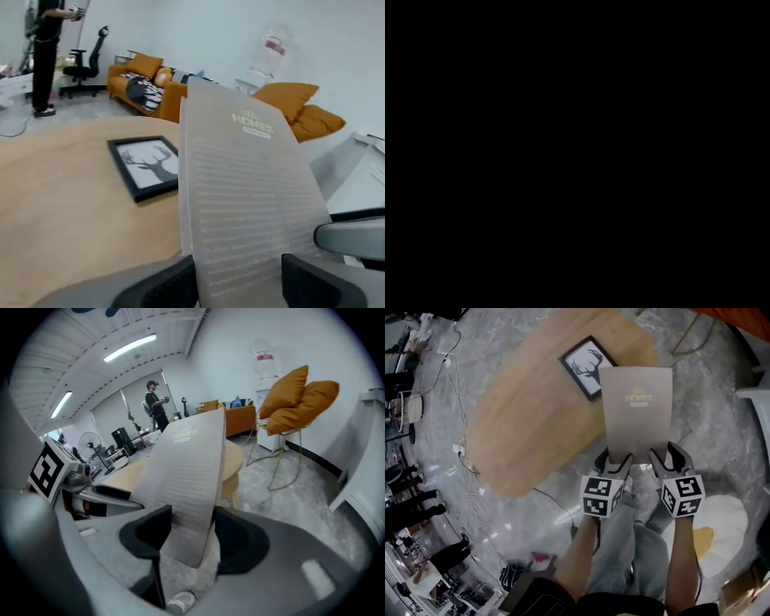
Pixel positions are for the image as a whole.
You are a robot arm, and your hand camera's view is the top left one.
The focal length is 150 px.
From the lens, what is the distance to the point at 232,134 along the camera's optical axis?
12.5 cm

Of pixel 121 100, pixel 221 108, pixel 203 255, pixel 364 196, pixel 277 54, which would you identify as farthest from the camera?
pixel 121 100

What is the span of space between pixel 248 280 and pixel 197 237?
43 millimetres

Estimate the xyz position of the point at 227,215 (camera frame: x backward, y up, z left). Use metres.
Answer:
(-0.088, -0.039, -0.021)

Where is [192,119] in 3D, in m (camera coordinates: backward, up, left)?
(-0.128, 0.029, 0.000)

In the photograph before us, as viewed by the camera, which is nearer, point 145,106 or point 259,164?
point 259,164

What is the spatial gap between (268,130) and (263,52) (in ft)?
5.091

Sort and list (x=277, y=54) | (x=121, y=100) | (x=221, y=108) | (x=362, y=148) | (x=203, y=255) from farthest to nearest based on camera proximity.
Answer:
(x=121, y=100) > (x=277, y=54) > (x=362, y=148) > (x=221, y=108) > (x=203, y=255)

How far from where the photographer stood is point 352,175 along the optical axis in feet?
1.869

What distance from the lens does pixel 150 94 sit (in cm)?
160.7

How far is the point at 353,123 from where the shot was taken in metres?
0.771

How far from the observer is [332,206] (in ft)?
2.154

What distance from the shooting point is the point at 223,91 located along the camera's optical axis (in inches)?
6.21

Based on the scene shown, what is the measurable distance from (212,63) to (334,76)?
4.868 ft

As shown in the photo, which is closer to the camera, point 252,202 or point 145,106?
point 252,202

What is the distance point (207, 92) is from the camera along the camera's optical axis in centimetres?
15.1

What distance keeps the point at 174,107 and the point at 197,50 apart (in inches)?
47.10

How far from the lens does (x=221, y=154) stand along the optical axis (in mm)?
112

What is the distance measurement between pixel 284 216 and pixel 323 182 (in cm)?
134.3

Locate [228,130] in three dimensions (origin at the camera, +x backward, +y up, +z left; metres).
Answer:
(-0.127, 0.021, -0.029)

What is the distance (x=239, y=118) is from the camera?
0.138 m

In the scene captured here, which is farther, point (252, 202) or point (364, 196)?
point (364, 196)

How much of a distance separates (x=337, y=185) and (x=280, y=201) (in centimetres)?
105.7
